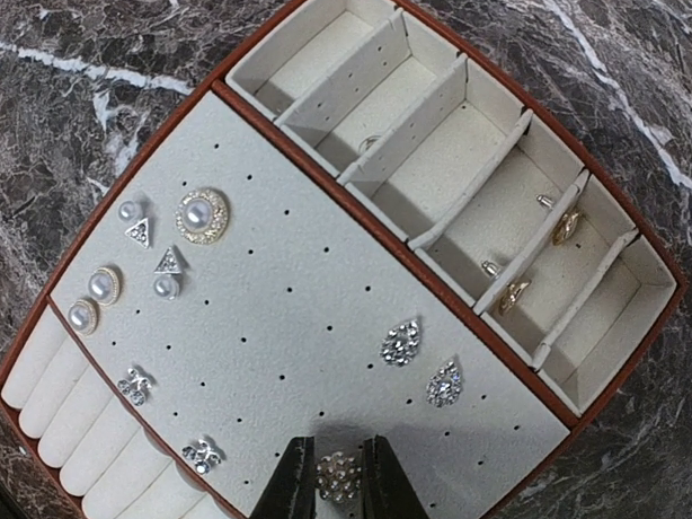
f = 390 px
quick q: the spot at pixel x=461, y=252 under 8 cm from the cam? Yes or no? no
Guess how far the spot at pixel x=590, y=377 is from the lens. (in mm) about 101 mm
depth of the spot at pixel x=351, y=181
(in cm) about 10.2 cm
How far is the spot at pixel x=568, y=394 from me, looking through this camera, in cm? about 10.3 cm
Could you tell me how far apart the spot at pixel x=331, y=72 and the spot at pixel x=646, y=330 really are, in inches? about 4.8 in
